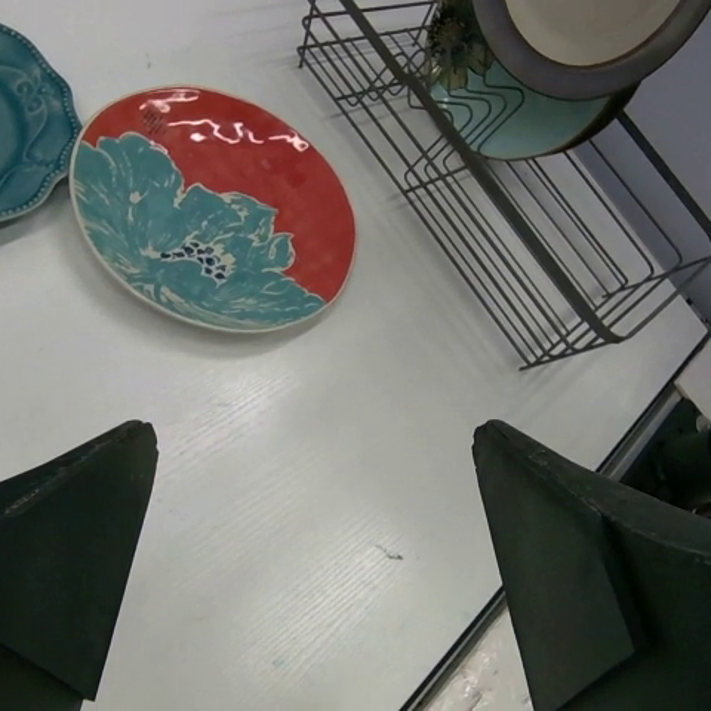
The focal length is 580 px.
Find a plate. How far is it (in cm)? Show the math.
Position in the image: (209, 206)
Edge pixels: (71, 160), (352, 259)
Size in the image = √((352 - 71)² + (259 - 160)²) = 298 px
Real size ≈ 20.9 cm
Distance = focal length × real size / size in the image = 580 × 20.9 / 298 = 40.7 cm
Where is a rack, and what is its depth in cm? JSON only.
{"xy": [559, 218], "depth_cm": 64.2}
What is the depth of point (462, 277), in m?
0.538
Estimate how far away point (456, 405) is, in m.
0.477
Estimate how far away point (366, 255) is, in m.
0.495
